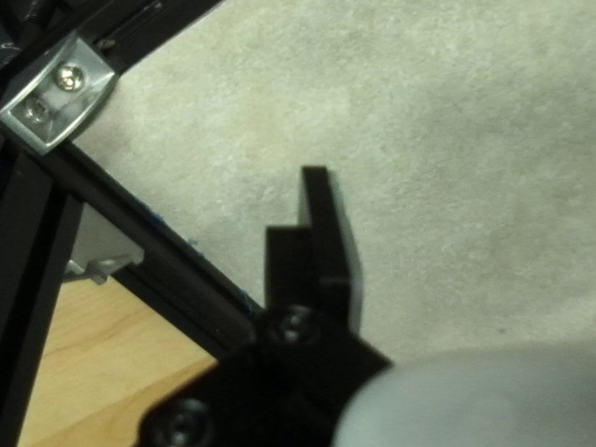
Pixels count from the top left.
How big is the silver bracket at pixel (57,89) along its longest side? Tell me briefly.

Around 3.4 cm, longest side.

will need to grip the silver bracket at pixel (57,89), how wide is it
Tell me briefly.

About 2.3 cm across.

